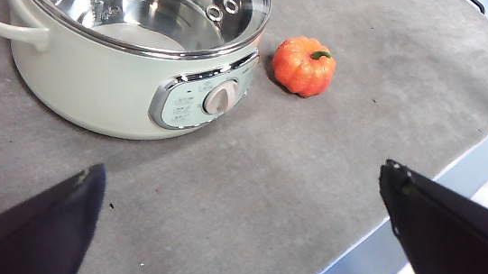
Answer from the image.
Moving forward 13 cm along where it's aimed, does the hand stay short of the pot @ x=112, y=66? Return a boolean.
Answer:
True
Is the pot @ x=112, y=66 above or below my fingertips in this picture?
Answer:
In the picture, the pot @ x=112, y=66 is above the fingertips.
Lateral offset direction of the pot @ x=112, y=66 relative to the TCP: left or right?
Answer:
I'm going with left.
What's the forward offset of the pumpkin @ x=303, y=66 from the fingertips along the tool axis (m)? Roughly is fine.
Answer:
Around 0.38 m to go.
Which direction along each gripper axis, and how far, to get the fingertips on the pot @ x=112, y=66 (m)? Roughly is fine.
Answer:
The fingertips will meet the pot @ x=112, y=66 after a gripper-frame move of 0.10 m left, 0.02 m down and 0.20 m forward.
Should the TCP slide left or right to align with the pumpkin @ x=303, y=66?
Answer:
Right, I think.
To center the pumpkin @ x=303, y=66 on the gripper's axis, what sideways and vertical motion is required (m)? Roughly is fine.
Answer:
Move the gripper 0.07 m right and 0.08 m down.
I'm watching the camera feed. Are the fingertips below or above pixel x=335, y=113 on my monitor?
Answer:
In the picture, the fingertips are below pixel x=335, y=113.
